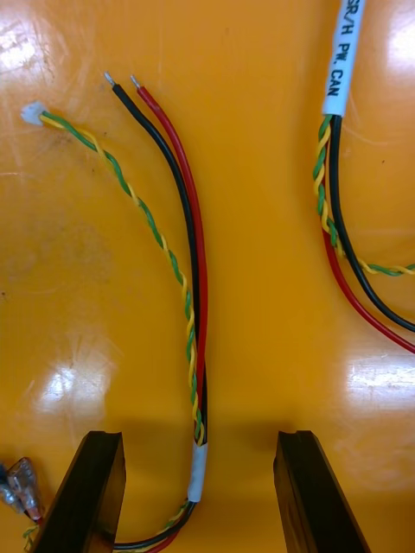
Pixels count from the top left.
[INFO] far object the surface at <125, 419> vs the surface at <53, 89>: the surface at <125, 419>
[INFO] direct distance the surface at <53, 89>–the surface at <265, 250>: 62 mm
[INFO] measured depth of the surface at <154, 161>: 80 mm
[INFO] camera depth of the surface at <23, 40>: 73 mm
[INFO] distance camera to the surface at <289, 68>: 73 mm
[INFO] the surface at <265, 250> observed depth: 86 mm
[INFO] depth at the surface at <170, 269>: 89 mm
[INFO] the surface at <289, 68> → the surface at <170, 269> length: 53 mm
